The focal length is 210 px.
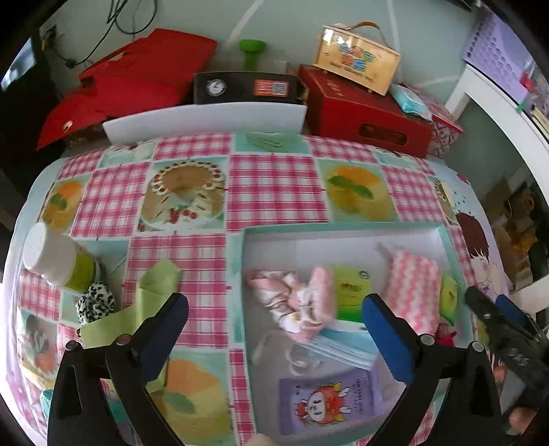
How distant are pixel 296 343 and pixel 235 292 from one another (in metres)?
0.079

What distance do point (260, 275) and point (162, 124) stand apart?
0.329m

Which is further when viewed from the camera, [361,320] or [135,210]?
[135,210]

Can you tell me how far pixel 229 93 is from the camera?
28.9 cm

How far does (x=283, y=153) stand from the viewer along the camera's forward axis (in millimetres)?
294

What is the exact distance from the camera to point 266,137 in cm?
30.7

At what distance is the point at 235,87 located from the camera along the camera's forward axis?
0.285 metres

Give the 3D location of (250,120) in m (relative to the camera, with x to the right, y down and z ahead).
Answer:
(-0.041, -0.203, 0.330)

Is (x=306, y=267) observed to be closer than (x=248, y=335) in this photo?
No

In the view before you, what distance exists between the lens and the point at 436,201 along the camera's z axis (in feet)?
0.993

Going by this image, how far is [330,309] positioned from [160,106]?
0.402m

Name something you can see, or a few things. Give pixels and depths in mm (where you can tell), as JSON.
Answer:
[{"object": "crumpled pink cloth", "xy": [294, 302], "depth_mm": 173}, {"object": "green tissue pack", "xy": [351, 292], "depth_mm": 177}, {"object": "white-lidded jar", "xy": [55, 257]}, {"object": "shallow teal-rimmed tray", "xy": [343, 227], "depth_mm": 224}, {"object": "purple wipes packet", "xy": [326, 404], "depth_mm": 142}, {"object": "checked tablecloth", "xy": [274, 185], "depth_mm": 269}]

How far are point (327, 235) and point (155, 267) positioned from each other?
0.195 metres

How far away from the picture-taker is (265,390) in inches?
6.24

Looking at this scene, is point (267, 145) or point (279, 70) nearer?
point (267, 145)

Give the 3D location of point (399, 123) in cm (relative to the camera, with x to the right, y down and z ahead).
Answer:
(29.6, -26.5, 38.0)

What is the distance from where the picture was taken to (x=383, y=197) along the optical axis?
0.284m

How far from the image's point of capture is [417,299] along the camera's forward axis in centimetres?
17.2
